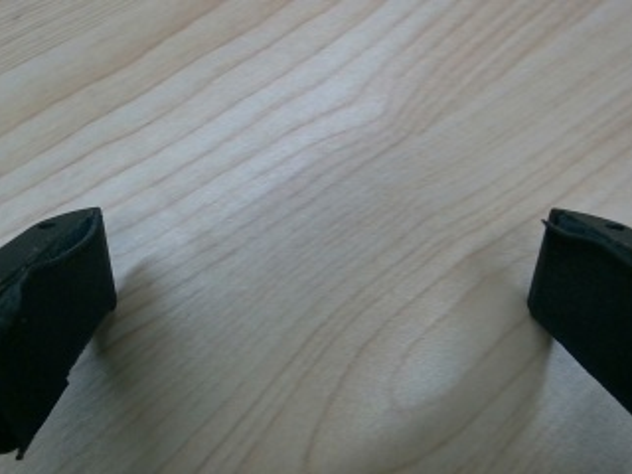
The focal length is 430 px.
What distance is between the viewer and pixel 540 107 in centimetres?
12.2

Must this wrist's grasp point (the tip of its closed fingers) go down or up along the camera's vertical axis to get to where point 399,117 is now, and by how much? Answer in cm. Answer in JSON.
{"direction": "up", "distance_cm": 3.5}

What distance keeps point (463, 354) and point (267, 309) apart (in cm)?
4.4

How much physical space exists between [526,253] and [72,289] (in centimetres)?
9.8

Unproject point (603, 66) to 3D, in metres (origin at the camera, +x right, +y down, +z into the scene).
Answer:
(0.083, -0.049, 0.128)

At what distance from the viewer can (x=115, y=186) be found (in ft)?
0.349

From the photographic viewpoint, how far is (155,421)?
0.087m

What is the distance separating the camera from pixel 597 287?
7.3 cm

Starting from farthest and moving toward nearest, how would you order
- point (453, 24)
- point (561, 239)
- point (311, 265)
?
point (453, 24)
point (311, 265)
point (561, 239)

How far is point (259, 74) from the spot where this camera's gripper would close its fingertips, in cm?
5.3

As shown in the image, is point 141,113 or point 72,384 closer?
point 72,384

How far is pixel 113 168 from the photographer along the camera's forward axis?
10.8cm

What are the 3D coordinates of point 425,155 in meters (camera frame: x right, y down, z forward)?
(0.029, -0.022, 0.114)

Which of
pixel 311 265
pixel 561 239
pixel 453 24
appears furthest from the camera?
pixel 453 24

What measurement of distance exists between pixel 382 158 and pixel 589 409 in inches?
2.86

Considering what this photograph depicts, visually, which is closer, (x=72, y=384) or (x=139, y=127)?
(x=72, y=384)

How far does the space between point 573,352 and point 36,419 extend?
90 mm

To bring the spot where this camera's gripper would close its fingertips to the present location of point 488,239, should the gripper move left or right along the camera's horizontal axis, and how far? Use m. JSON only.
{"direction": "right", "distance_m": 0.039}

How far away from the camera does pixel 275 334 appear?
9.5 cm

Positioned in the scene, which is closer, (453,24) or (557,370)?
(557,370)

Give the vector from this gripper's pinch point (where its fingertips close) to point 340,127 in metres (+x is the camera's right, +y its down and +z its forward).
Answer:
(0.003, -0.032, 0.004)

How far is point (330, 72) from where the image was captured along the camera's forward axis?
4.84 inches

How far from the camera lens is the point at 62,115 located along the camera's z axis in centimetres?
11.3

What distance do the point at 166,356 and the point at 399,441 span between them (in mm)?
52

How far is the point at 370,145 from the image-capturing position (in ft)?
0.376

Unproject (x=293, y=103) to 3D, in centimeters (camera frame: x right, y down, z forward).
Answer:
(-0.6, -3.7, 11.9)

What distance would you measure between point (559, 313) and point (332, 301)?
4.5 centimetres
